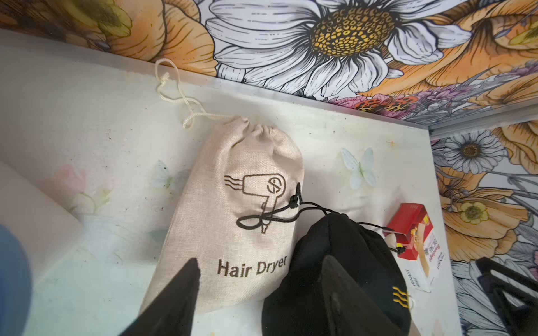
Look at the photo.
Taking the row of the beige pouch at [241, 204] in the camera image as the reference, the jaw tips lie below it.
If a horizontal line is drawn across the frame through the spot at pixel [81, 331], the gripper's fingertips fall above it.
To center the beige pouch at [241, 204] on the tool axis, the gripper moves 0.9 inches to the left and 1.5 inches down.
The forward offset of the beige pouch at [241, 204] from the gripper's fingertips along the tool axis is 3.8 inches.
